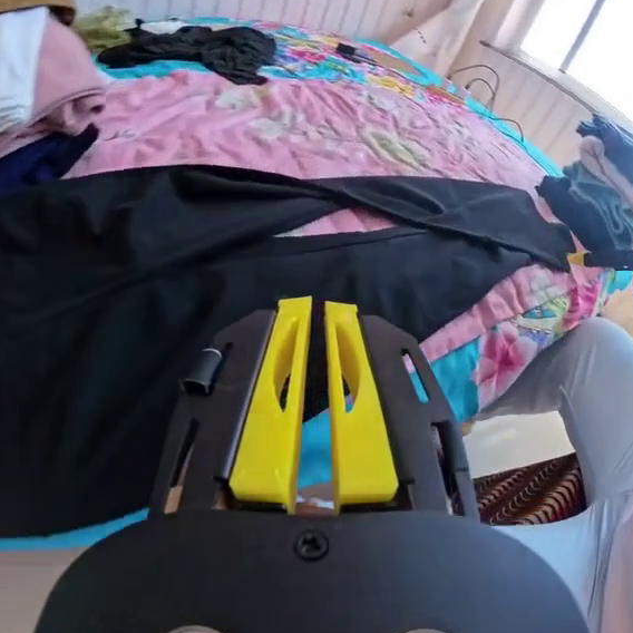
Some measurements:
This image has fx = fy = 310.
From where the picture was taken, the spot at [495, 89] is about 173cm away.
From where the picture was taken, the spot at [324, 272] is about 40cm away.
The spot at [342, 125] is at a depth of 71cm.
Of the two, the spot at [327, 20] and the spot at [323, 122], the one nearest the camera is the spot at [323, 122].
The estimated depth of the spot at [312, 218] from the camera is 45cm.
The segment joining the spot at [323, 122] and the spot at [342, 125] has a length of 5cm.
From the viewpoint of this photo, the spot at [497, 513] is 52cm away.
